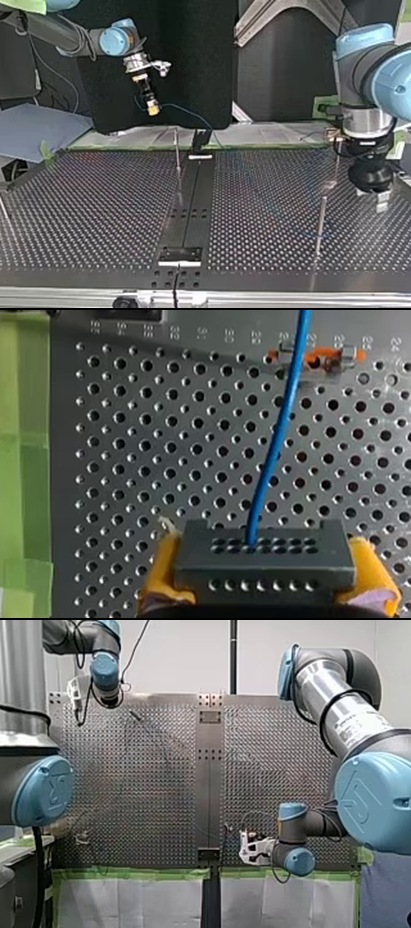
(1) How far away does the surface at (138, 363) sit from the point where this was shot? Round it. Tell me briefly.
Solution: Around 38 cm.
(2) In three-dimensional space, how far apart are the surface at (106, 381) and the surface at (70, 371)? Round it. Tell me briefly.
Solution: Best guess: 3 cm.
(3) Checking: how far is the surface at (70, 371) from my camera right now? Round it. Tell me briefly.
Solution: The surface at (70, 371) sits about 39 cm away.
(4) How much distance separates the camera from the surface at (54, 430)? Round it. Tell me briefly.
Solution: Approximately 40 cm.
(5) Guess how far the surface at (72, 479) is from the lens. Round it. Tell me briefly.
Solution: Its depth is about 40 cm.
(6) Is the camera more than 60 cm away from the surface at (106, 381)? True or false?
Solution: False.
